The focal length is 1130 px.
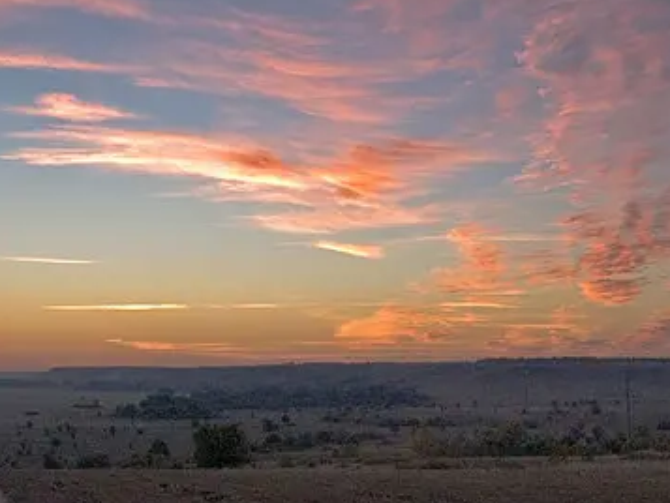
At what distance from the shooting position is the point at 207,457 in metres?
62.1

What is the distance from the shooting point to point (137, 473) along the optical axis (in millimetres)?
48643

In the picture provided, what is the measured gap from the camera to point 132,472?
51113 mm

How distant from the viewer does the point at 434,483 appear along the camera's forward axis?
119 ft

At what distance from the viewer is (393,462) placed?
5682cm

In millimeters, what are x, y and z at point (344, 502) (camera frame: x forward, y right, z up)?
(30212, 251, -6816)

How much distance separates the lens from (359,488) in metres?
34.6

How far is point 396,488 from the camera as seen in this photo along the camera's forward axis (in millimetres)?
34187

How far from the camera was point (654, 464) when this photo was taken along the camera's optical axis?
46380 mm

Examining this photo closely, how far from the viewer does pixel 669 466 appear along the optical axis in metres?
44.1
